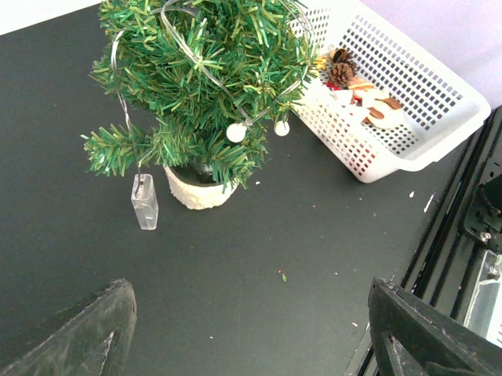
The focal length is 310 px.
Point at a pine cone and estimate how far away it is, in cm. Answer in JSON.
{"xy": [340, 74], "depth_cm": 57.6}
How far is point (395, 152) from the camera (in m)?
0.530
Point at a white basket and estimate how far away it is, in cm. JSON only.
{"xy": [445, 110], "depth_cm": 53.0}
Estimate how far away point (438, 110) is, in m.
0.533
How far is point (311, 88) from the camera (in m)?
0.452
